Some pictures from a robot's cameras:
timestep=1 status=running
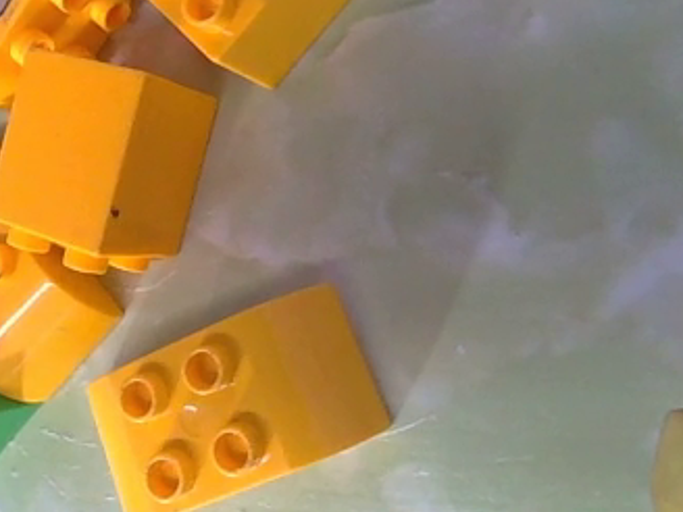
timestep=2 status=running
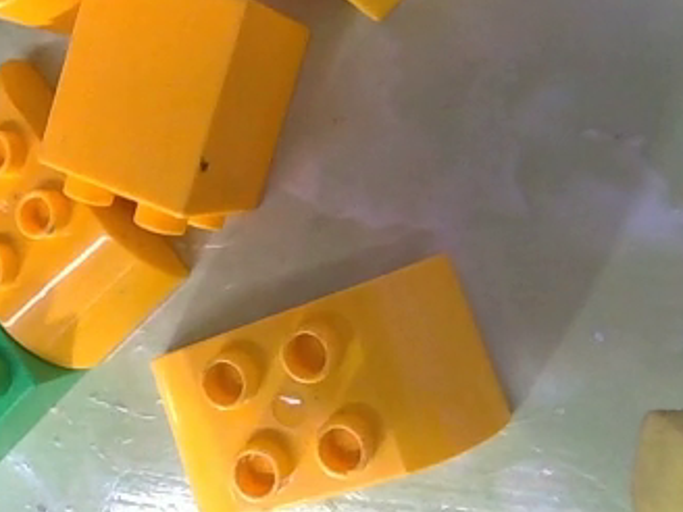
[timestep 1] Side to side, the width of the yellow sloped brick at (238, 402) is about three centimetres.
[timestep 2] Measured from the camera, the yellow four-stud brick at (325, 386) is fourteen centimetres away.
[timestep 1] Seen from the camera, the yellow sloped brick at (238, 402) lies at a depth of sixteen centimetres.
